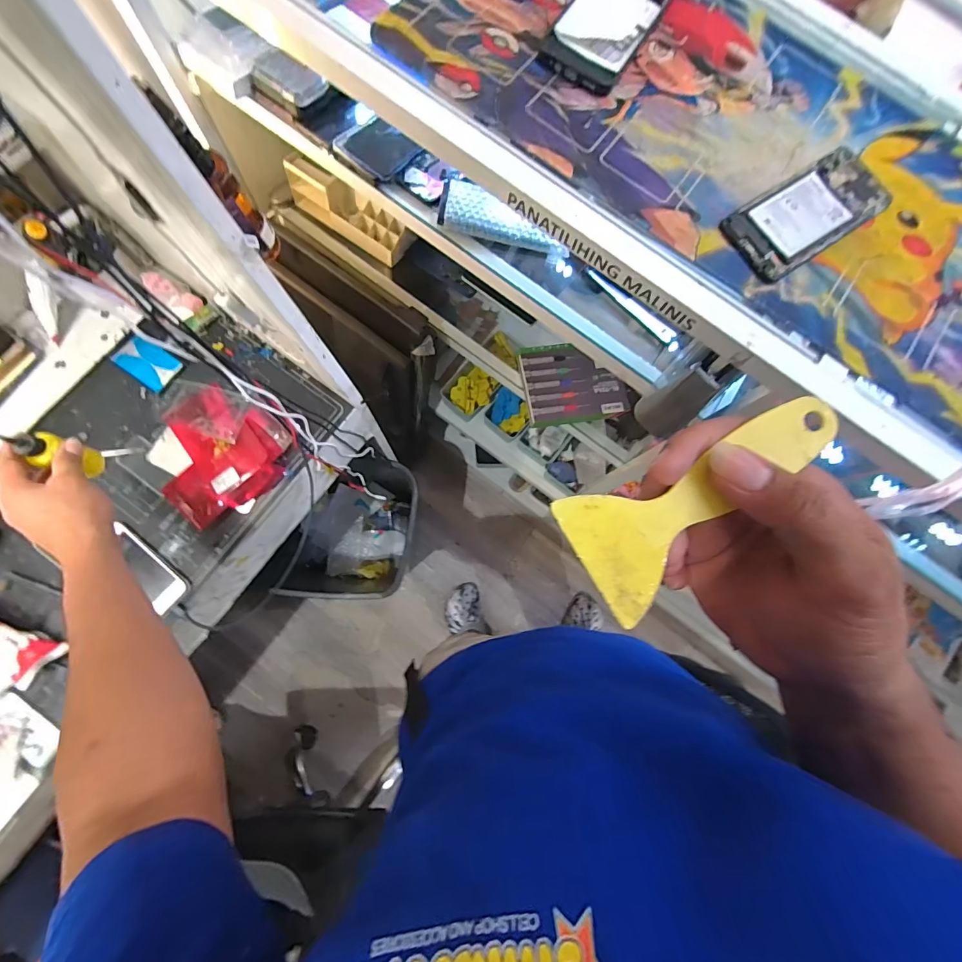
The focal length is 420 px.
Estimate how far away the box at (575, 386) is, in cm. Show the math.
Edge pixels: (523, 386), (625, 386)
Real size parallel to the image plane ~ 19.1 cm
Apparent size = 625 - 523 = 102 px
Distance from the camera = focal length * real size / apparent size = 420 * 19.1 / 102 = 78.6 cm
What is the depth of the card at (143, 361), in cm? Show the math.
Edge pixels: (123, 345), (171, 382)
Real size parallel to the image plane ~ 8.7 cm
Apparent size = sqrt((171 - 123)**2 + (382 - 345)**2) = 61 px
Distance from the camera = focal length * real size / apparent size = 420 * 8.7 / 61 = 59.9 cm
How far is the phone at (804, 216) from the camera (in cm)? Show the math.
Edge pixels: (740, 256), (870, 170)
Real size parallel to the image plane ~ 13.8 cm
Apparent size = sqrt((870 - 740)**2 + (256 - 170)**2) = 156 px
Distance from the camera = focal length * real size / apparent size = 420 * 13.8 / 156 = 37.2 cm
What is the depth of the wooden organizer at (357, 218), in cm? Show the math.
Edge pixels: (283, 163), (408, 248)
Real size parallel to the image plane ~ 28.5 cm
Apparent size = sqrt((408 - 283)**2 + (248 - 163)**2) = 151 px
Distance from the camera = focal length * real size / apparent size = 420 * 28.5 / 151 = 79.3 cm
